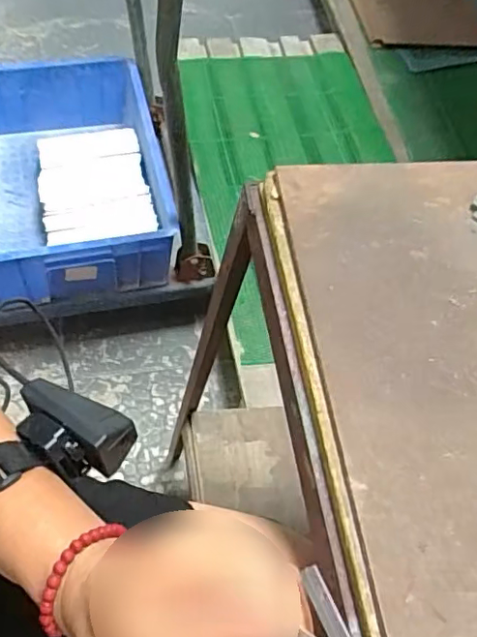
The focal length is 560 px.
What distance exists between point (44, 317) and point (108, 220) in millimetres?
238

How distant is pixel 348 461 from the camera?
32.2cm

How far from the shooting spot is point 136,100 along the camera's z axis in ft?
3.787

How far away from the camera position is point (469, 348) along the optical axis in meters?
0.372

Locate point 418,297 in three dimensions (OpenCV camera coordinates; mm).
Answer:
(114, -12, 387)

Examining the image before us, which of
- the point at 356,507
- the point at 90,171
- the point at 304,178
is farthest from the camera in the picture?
the point at 90,171

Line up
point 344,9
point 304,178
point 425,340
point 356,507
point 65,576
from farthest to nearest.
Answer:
1. point 344,9
2. point 304,178
3. point 425,340
4. point 356,507
5. point 65,576

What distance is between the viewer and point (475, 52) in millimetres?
1714

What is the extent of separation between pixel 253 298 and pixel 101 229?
0.321 m

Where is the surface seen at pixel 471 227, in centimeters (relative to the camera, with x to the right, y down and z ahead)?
(15.9, -6.2, 42.3)

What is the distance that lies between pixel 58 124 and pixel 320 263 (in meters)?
1.069

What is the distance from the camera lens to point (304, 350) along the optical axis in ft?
1.182

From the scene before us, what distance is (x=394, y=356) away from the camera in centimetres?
36.0

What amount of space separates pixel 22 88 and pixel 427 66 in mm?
1070

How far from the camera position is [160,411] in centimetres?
112.8

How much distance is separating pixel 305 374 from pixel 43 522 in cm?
17.8

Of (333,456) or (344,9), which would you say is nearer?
(333,456)

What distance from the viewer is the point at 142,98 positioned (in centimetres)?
115.9

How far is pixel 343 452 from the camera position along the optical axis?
32.5 centimetres

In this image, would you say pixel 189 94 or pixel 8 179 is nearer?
pixel 8 179

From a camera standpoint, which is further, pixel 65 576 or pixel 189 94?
pixel 189 94

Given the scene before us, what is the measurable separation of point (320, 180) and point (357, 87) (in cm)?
128.1

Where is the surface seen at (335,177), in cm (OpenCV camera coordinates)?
(6.6, -10.0, 42.2)
